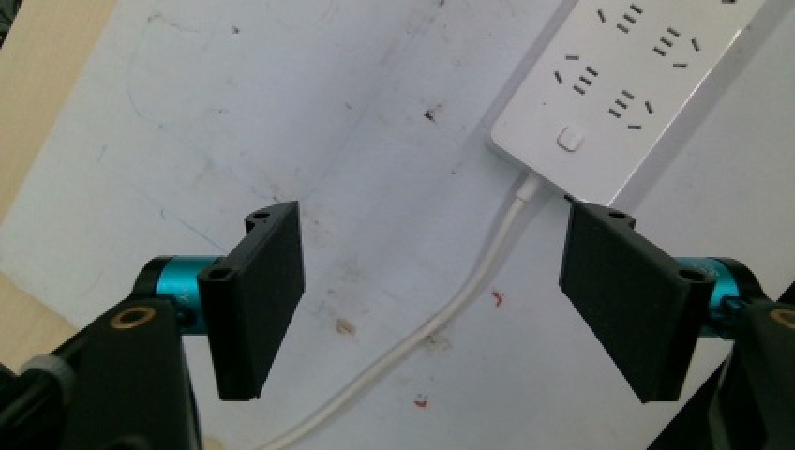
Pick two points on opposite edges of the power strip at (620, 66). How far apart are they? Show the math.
Real span ≈ 8.6 cm
Opposite edges: (561, 24), (681, 110)
Apparent span = √((681 - 561)² + (110 - 24)²) = 148 px
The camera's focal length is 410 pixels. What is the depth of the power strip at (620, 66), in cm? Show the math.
Distance = focal length · real span / apparent span = 410 · 8.6 / 148 = 23.8 cm
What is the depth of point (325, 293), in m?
0.299
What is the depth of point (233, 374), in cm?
7.9
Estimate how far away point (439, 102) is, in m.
0.279
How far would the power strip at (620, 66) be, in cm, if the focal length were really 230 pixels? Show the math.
Distance = focal length · real span / apparent span = 230 · 8.6 / 148 = 13.4 cm
